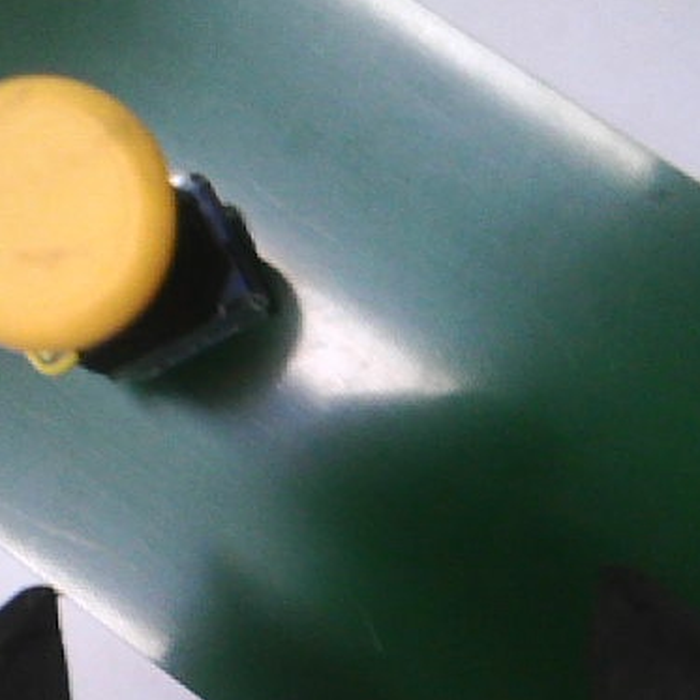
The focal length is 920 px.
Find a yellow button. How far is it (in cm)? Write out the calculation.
Position in the image: (42, 194)
Edge pixels: (43, 76), (43, 350)
Apparent size = 350 - 76 = 274 px
Real size ≈ 3.1 cm
Depth = focal length * real size / apparent size = 920 * 3.1 / 274 = 10.4 cm
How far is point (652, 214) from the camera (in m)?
0.191
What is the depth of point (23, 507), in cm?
20.3
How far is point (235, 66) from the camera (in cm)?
20.1
